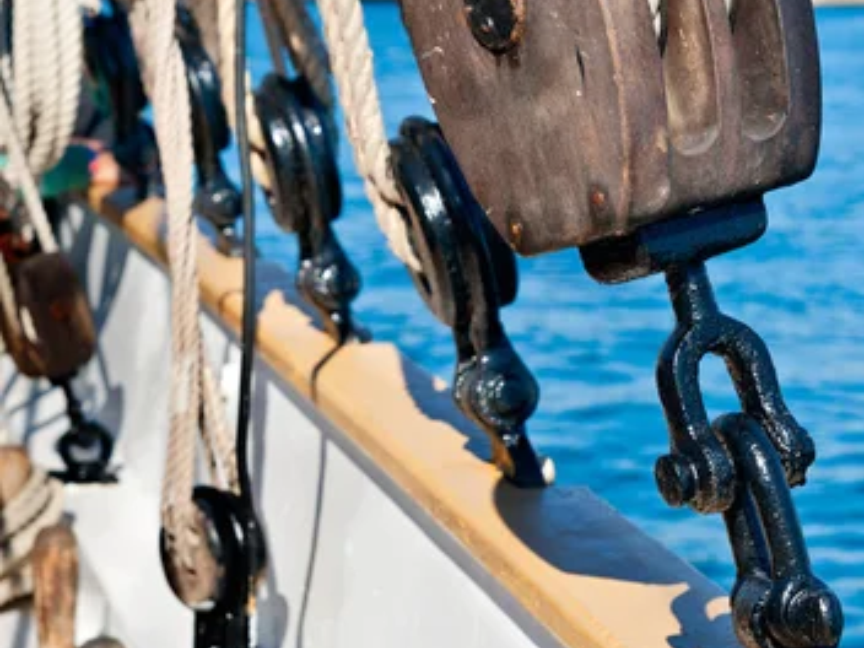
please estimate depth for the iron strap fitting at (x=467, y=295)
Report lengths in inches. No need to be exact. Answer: 95 in
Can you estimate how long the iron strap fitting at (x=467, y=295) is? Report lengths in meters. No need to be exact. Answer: 0.28 m
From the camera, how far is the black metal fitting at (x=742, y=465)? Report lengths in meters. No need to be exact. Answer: 1.96 m
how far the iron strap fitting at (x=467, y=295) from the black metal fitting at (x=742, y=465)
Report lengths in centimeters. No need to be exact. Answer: 48 cm
